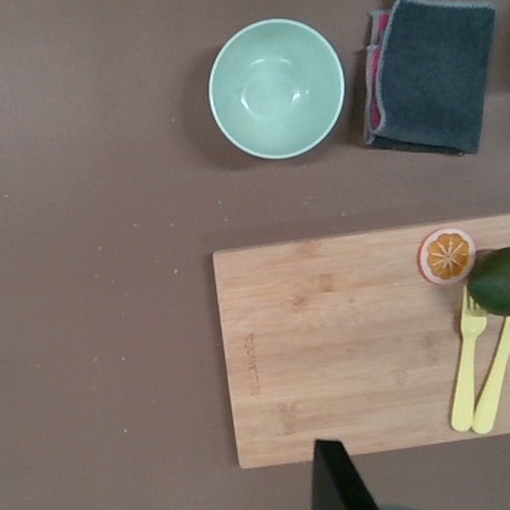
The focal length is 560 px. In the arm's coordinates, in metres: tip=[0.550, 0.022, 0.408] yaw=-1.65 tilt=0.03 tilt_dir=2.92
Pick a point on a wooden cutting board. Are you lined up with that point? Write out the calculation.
Wooden cutting board: pixel (342, 340)
Spot straight below the gripper: (177, 250)
Offset right in the image: about 0.166 m
Offset up in the image: about -0.095 m
Image right, in the arm's axes = (cos(yaw), sin(yaw)) = (cos(-1.65), sin(-1.65)) = (-0.079, -0.997)
Image up, in the arm's axes = (-sin(yaw), cos(yaw)) = (0.997, -0.079)
Move = offset right * image right + offset up * image up = 0.166 * (-0.079, -0.997) + (-0.095) * (0.997, -0.079) = (-0.108, -0.158) m
New position = tip + move = (0.550, 0.022) + (-0.108, -0.158) = (0.442, -0.136) m
Length of the move = sqrt((-0.108)^2 + (-0.158)^2) = 0.191 m
Lined up (within 0.02 m)? 0.191 >= 0.02, so no
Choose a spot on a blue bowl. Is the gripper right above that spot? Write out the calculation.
Blue bowl: pixel (278, 75)
Spot straight below the gripper: (177, 250)
Offset right in the image: about 0.099 m
Offset up in the image: about 0.168 m
Image right, in the arm's axes = (cos(yaw), sin(yaw)) = (cos(-1.65), sin(-1.65)) = (-0.079, -0.997)
Image up, in the arm's axes = (-sin(yaw), cos(yaw)) = (0.997, -0.079)
Move = offset right * image right + offset up * image up = 0.099 * (-0.079, -0.997) + 0.168 * (0.997, -0.079) = (0.160, -0.112) m
New position = tip + move = (0.550, 0.022) + (0.160, -0.112) = (0.710, -0.090) m
Length of the move = sqrt(0.160^2 + (-0.112)^2) = 0.195 m
Lined up (within 0.02 m)? 0.195 >= 0.02, so no
